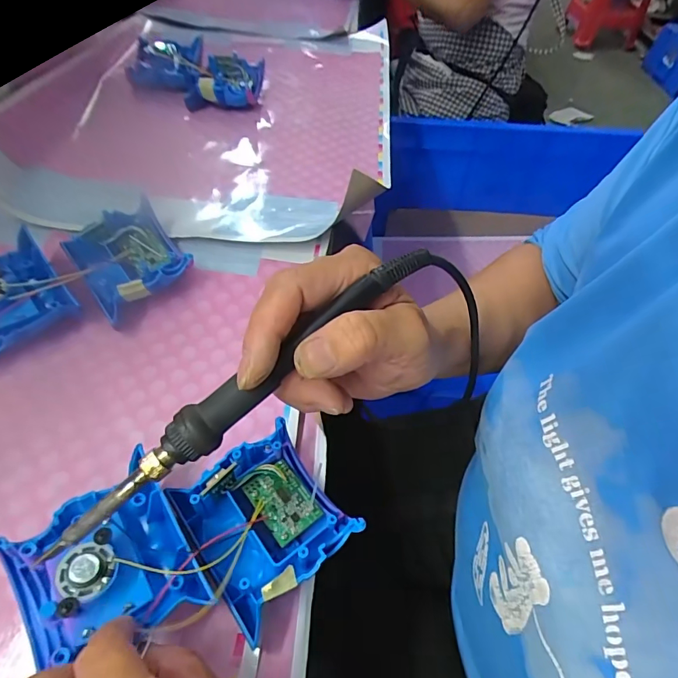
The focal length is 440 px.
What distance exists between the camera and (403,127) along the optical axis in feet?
2.62

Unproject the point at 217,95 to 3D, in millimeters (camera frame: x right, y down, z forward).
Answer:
(-143, -287, 516)

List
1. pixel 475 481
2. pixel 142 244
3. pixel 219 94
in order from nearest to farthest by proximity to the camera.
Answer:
pixel 475 481 < pixel 142 244 < pixel 219 94

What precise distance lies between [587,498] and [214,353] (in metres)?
0.26

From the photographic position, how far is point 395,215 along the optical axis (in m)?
0.93

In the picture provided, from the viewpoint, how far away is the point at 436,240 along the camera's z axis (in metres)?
0.98

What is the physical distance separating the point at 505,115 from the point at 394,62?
0.31 m

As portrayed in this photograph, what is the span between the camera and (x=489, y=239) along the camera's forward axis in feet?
3.21

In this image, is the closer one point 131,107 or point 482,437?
point 482,437

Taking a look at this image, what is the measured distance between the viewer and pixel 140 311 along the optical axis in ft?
1.19

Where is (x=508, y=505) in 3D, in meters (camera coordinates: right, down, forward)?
(0.097, 0.096, 0.252)

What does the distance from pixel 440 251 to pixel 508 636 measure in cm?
85.6

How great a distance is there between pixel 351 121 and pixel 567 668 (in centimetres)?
55.9

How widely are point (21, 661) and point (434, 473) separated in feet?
0.99

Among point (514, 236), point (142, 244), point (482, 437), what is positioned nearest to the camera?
point (482, 437)

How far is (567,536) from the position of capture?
21.5 cm

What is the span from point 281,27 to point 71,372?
73.5 cm

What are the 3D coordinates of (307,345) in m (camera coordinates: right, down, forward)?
(-0.014, 0.003, 0.186)

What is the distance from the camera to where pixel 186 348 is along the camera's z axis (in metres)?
0.35

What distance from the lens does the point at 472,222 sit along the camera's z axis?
0.95 meters

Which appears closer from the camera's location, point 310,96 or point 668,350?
point 668,350

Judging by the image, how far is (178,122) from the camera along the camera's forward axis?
522 millimetres

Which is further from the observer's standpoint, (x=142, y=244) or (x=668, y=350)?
(x=142, y=244)
